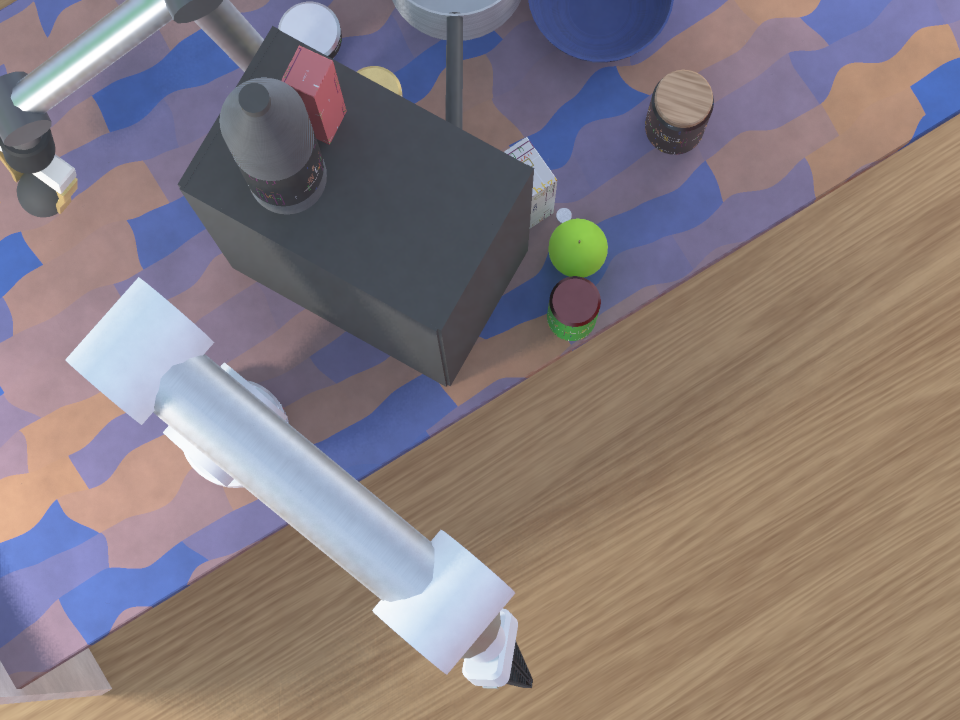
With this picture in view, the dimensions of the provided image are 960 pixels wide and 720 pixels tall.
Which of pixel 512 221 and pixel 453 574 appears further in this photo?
pixel 512 221

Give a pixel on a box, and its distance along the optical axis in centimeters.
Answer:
(317, 91), 202.5 centimeters

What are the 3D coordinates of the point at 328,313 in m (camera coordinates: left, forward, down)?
(0.196, 2.552, -0.060)

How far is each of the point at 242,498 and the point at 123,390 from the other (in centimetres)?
57.2

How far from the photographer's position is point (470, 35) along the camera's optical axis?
267.4 cm

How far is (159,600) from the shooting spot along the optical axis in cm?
258.3

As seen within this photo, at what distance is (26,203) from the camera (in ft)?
8.29

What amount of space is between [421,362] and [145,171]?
1.591ft

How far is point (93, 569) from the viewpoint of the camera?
258.9 cm

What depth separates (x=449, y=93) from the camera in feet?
8.35

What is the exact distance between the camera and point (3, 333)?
2637 millimetres

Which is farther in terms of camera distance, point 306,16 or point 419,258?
point 306,16

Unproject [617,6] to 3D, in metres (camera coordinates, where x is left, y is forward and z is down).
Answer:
(-0.188, 2.695, -0.484)

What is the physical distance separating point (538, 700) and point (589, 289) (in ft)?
3.00

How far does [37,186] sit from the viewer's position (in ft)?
8.26

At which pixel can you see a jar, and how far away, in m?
(679, 112), 2.528 m

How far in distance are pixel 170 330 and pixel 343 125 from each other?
32.7 cm

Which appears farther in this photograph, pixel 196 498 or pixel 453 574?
pixel 196 498

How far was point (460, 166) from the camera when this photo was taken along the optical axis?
2.21 meters
